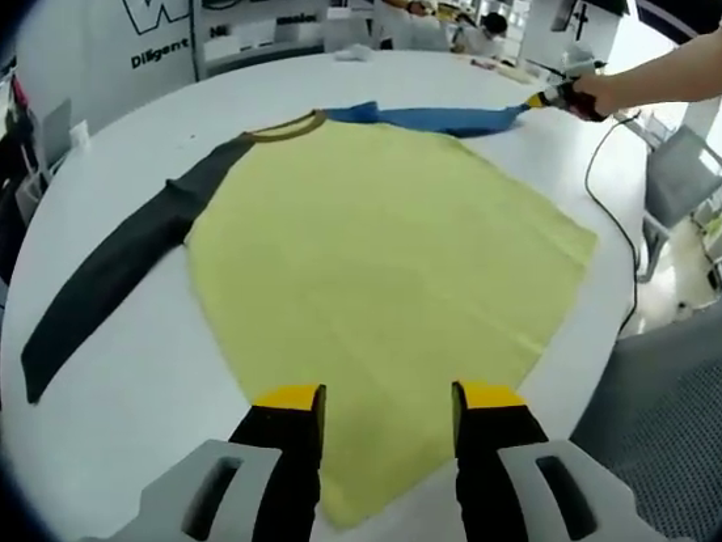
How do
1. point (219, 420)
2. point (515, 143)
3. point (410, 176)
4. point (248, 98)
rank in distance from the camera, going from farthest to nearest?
point (248, 98)
point (515, 143)
point (410, 176)
point (219, 420)

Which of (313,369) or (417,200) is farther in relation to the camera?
(417,200)

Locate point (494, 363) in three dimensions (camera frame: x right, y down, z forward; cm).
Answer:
(9.1, 6.5, 17.0)

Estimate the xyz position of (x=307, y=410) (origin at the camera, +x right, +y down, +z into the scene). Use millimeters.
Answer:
(-19, 47, 85)

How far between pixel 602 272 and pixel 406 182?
0.245 meters

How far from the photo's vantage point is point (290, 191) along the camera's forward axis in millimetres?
271

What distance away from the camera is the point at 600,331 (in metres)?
0.179

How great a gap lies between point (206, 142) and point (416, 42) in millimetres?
1359

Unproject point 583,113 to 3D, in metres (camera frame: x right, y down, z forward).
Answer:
(0.400, -0.288, 0.322)

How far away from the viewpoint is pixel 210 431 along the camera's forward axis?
0.447ft

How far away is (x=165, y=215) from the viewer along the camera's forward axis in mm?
243

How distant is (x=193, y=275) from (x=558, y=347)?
0.999 ft

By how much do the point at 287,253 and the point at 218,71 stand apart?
2287 mm

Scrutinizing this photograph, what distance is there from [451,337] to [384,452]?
90 mm

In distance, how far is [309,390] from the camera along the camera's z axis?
0.098 meters

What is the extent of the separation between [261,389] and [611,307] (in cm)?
31.8

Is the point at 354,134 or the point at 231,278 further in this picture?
the point at 354,134

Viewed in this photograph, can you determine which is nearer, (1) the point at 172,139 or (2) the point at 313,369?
(2) the point at 313,369

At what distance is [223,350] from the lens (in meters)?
0.171

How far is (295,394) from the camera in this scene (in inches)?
3.70

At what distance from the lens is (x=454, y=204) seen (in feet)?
0.881

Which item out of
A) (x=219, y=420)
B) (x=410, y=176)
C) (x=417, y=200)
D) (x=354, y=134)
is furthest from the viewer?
(x=354, y=134)

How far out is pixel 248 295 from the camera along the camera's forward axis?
198 millimetres
